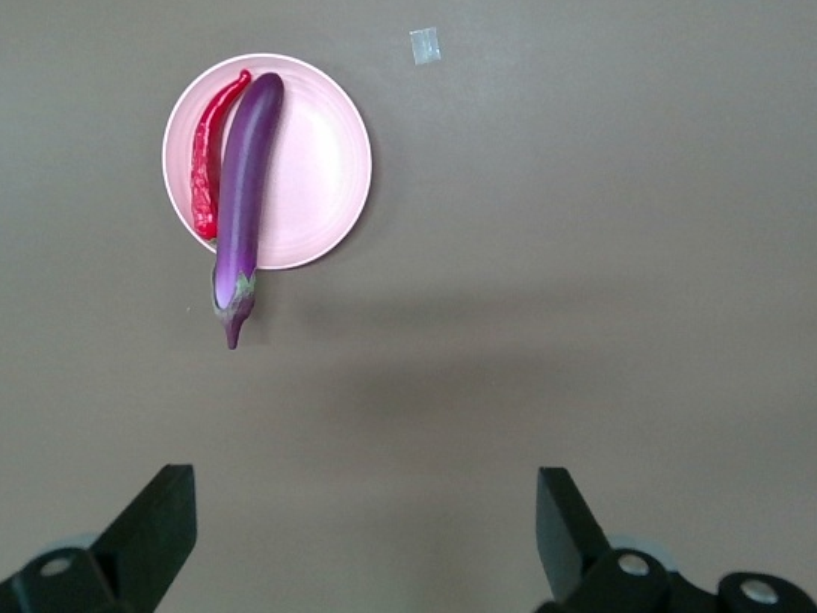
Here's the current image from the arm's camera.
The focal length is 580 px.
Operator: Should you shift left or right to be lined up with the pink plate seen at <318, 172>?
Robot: left
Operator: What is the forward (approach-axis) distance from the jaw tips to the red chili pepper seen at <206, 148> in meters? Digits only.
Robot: 0.387
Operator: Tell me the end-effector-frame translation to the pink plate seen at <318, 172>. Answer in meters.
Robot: left: 0.073, then up: 0.111, then forward: 0.400
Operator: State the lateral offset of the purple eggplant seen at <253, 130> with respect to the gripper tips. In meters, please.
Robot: left: 0.125
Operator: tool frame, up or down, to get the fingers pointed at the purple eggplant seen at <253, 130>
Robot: up
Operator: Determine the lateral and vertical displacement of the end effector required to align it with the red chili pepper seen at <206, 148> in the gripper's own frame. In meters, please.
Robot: left: 0.175, then up: 0.133
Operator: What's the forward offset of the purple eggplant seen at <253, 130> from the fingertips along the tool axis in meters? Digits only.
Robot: 0.364
